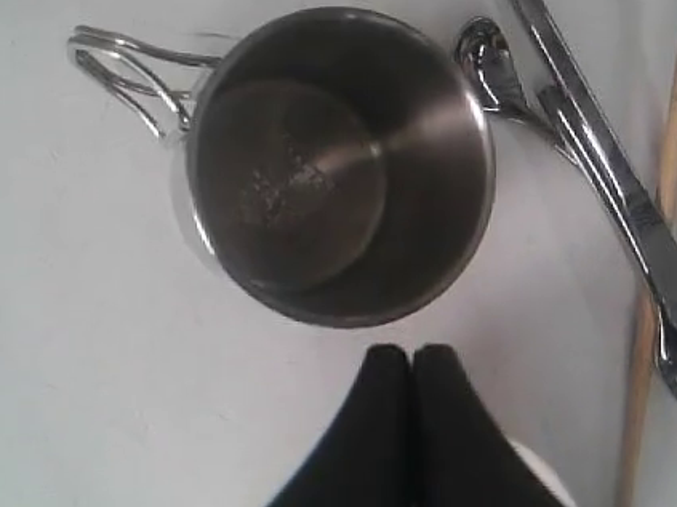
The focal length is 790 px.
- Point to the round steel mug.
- (340, 165)
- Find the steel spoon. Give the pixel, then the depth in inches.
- (485, 55), 11.5 inches
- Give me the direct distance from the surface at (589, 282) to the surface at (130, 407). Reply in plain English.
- My estimate is 7.0 inches.
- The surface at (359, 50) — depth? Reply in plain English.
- Approximately 9.3 inches.
